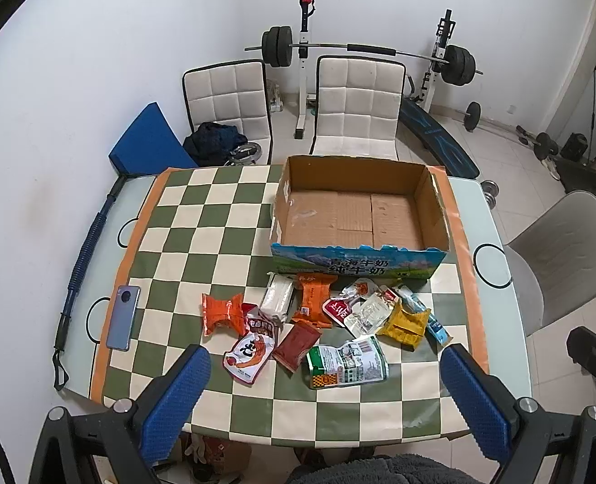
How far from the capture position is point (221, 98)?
44.04 inches

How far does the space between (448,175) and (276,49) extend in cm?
136.4

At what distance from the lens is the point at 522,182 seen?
1660 millimetres

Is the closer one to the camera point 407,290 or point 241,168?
point 407,290

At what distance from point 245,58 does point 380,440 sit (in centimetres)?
230.2

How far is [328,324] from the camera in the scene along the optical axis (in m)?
0.496

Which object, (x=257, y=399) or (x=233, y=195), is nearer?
(x=257, y=399)

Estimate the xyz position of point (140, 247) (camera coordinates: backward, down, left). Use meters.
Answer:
(-0.623, 0.008, 0.398)

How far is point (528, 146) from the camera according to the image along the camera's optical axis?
76.92 inches

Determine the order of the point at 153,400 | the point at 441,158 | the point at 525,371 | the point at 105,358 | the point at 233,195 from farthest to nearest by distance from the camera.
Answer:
the point at 441,158 > the point at 233,195 > the point at 105,358 > the point at 525,371 > the point at 153,400

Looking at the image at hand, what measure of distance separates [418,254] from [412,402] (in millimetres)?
267

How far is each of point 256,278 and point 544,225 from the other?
3.283 ft

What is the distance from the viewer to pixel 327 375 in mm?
428

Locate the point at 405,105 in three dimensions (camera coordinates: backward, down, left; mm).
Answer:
(-1801, -1046, -773)

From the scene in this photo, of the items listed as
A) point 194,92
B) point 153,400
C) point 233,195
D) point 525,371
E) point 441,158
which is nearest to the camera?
point 153,400

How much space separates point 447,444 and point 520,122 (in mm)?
2824

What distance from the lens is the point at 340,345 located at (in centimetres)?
47.5

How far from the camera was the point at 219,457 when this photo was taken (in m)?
0.762

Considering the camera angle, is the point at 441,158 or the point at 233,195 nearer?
the point at 233,195

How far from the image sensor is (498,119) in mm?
1976

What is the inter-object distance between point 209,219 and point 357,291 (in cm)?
38.8

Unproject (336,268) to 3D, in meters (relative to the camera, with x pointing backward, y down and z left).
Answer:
(-0.519, 0.050, -0.072)

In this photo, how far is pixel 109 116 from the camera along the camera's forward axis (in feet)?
2.162
